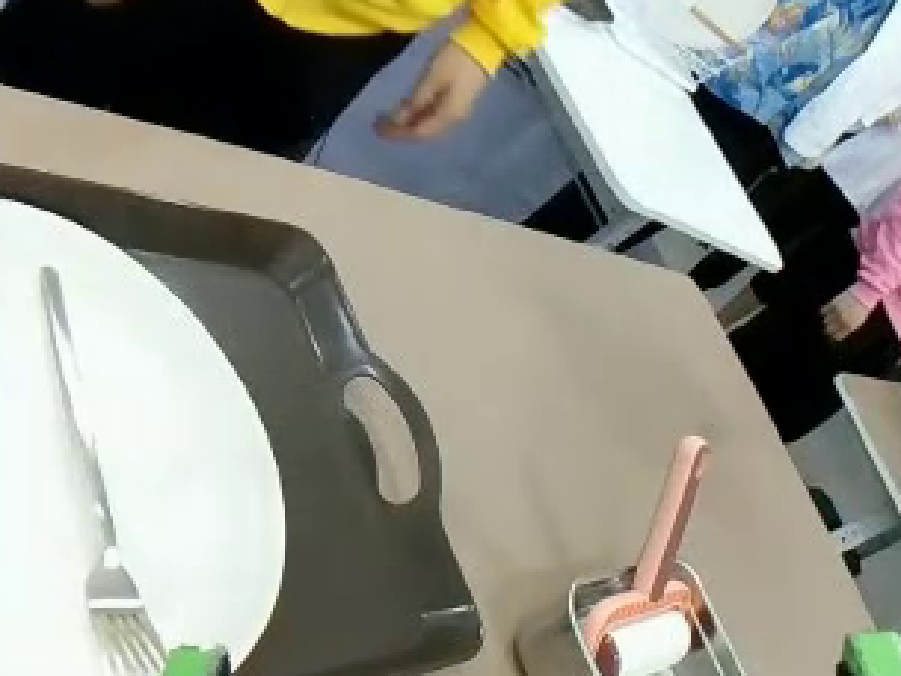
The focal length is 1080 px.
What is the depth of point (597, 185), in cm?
135.1
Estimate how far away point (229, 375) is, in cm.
54.0
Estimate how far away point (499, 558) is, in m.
0.680
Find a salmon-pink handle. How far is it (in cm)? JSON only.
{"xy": [692, 455], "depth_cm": 65.4}
